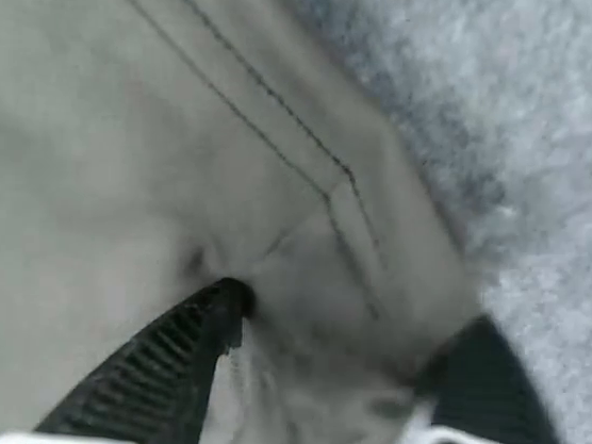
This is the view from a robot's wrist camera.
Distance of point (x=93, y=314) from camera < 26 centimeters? Yes
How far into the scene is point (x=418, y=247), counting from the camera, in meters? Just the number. 0.113
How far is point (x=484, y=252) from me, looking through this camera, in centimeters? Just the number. 11.8
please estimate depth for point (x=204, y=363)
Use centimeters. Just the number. 10.2
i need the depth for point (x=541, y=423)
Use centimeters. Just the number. 8.3
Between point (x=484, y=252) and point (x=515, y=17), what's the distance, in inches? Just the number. 2.0
